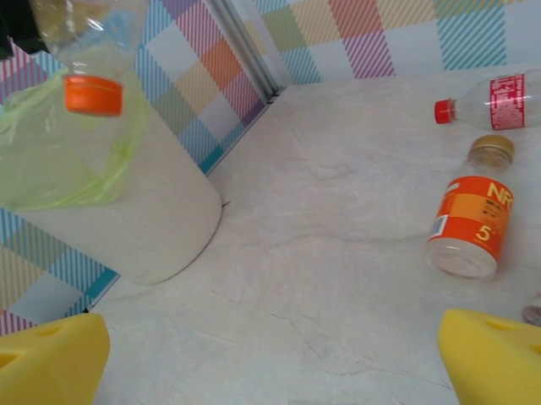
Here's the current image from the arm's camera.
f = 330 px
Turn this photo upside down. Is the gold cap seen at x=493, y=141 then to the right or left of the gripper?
left
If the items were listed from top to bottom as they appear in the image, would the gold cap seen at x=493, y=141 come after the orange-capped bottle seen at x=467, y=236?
no
